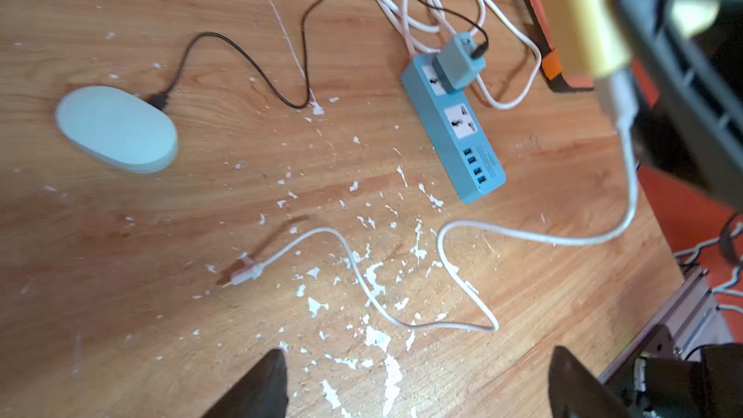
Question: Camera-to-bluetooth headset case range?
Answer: approximately 19.5 cm

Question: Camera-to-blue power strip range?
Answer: approximately 33.7 cm

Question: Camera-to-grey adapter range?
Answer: approximately 31.2 cm

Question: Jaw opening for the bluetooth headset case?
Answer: approximately 4.3 cm

